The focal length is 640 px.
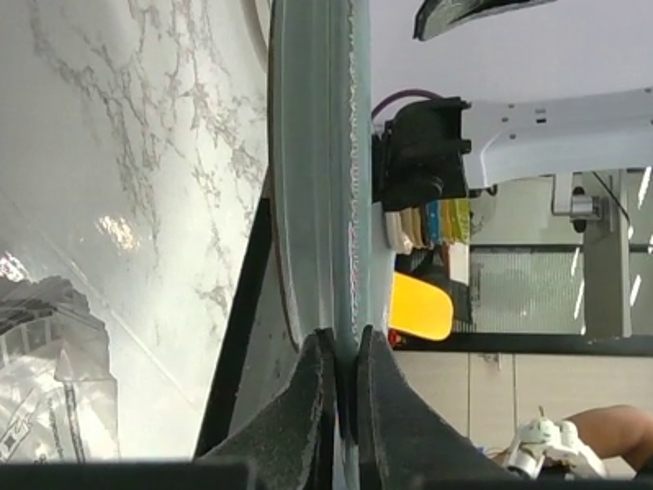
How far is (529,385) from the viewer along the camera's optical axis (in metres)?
4.092

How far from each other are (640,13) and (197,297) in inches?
26.32

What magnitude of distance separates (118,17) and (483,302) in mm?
4175

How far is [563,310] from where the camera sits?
4.152 meters

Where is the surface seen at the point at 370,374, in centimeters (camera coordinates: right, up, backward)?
(0.7, -2.1, -10.6)

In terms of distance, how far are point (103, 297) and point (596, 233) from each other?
96.6 cm

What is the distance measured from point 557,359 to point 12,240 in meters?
4.290

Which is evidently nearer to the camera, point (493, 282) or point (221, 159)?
point (221, 159)

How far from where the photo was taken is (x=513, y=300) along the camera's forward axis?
13.934 ft

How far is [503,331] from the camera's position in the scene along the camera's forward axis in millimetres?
4209

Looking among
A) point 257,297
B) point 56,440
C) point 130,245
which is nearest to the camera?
point 56,440

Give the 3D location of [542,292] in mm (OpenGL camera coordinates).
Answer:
(1451, -319, -4235)

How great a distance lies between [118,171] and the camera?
0.300 m

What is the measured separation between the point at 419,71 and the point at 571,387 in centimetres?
363.9

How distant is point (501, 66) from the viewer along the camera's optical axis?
0.857 metres

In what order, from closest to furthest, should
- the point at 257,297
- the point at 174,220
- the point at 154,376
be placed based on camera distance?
the point at 154,376, the point at 174,220, the point at 257,297

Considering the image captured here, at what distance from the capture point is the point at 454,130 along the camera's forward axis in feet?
1.789

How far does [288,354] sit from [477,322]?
12.702ft

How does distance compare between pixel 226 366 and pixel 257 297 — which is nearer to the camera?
pixel 226 366

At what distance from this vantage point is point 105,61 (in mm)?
290

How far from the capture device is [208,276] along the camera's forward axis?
39.9cm

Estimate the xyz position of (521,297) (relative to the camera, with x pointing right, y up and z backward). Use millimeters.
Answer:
(1309, -353, -4248)

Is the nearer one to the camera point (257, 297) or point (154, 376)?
point (154, 376)
